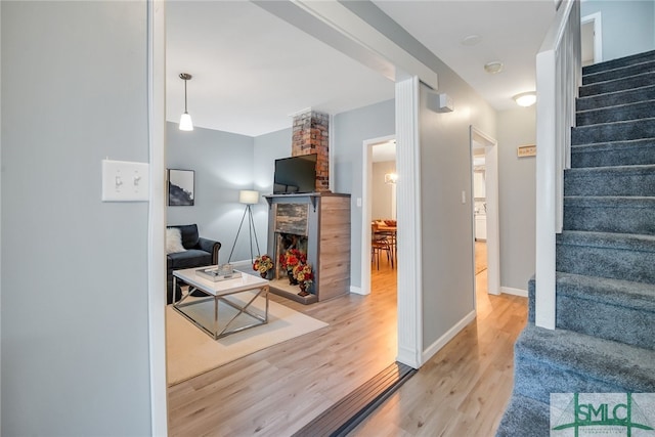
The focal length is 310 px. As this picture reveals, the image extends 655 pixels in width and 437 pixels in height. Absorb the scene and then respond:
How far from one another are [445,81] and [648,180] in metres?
1.61

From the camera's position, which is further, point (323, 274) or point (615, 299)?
point (323, 274)

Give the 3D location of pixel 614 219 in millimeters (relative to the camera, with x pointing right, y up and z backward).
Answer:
(1538, -5, -1639)

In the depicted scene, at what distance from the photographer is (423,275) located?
230cm

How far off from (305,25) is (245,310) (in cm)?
258

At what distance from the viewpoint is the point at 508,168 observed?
13.0ft

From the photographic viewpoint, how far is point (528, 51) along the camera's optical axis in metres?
2.53

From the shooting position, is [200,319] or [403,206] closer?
[403,206]

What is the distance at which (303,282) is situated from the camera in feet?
12.6

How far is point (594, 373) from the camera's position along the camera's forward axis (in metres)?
1.08

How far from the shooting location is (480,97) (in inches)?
137

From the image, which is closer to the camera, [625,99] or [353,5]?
[353,5]

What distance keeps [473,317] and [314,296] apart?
1.78 meters

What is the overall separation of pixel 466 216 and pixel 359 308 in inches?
60.8

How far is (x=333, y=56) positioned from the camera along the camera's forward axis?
2.71 meters

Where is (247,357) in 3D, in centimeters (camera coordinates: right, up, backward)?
(-62, -108, -237)

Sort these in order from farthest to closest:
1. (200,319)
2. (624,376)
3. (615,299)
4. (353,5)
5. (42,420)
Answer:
(200,319) → (353,5) → (615,299) → (624,376) → (42,420)

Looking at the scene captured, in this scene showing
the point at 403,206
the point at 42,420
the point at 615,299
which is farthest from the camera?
the point at 403,206

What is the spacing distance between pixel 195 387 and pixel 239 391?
0.30 m

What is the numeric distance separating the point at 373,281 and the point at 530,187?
8.09ft

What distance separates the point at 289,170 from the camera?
14.4ft

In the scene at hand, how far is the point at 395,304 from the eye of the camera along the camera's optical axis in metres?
3.66

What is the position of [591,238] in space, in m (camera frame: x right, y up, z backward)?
(1.29, -0.10, -1.50)
